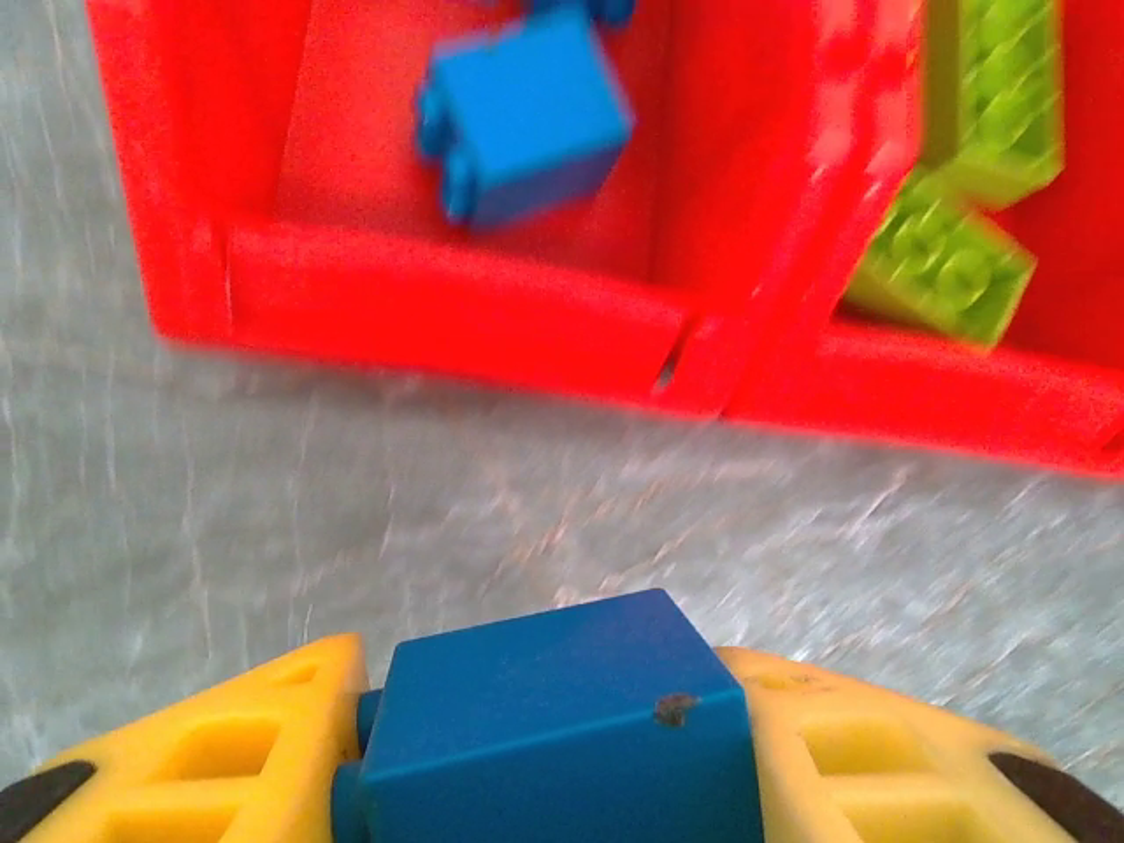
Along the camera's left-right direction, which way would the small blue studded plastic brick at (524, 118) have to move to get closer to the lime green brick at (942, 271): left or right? Right.
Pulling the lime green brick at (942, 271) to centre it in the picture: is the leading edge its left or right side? Left.
